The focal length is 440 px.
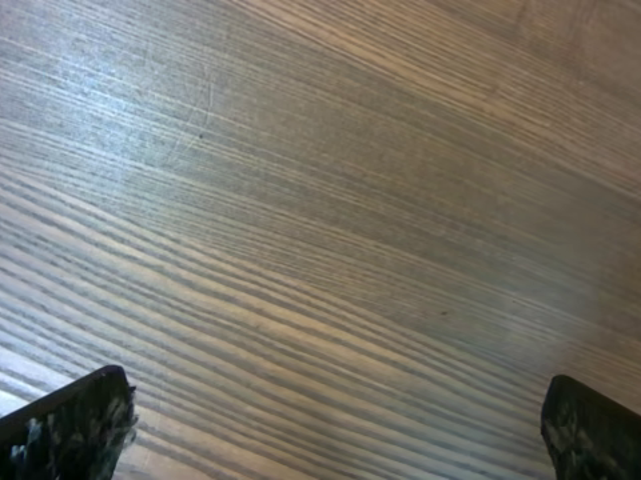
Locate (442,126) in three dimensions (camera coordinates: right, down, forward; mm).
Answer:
(68, -63, 236)

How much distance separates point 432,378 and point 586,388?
0.162m

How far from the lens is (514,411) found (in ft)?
0.791

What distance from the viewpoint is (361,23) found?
0.761 ft

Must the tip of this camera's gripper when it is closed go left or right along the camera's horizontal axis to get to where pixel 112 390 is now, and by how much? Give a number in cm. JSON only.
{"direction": "left", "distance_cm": 4.7}

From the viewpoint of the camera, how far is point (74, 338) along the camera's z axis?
217 mm

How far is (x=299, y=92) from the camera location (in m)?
0.228

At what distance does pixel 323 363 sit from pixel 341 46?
0.556 ft

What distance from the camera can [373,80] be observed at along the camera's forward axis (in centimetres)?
23.2

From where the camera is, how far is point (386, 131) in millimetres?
233

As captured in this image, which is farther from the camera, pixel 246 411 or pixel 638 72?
pixel 638 72

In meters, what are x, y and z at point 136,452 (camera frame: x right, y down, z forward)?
(-0.092, 0.107, 0.220)

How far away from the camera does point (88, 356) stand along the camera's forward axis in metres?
0.218

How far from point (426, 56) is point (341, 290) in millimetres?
136

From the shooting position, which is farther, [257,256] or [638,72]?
[638,72]

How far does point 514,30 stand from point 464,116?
60mm

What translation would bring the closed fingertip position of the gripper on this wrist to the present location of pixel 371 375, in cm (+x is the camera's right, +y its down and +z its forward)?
(2.4, 3.9, 13.7)

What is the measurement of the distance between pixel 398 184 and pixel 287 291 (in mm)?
82

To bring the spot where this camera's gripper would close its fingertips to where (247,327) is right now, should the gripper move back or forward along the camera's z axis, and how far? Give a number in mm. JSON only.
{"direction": "forward", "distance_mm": 130}

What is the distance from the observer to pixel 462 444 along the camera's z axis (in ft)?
0.781

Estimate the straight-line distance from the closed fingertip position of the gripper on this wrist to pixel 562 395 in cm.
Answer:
4.7

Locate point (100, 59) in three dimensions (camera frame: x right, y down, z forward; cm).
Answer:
(-10.8, -8.9, 21.8)

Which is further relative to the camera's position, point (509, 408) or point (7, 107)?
point (509, 408)

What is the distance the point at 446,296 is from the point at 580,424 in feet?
0.521

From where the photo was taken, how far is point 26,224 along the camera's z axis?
0.215 meters
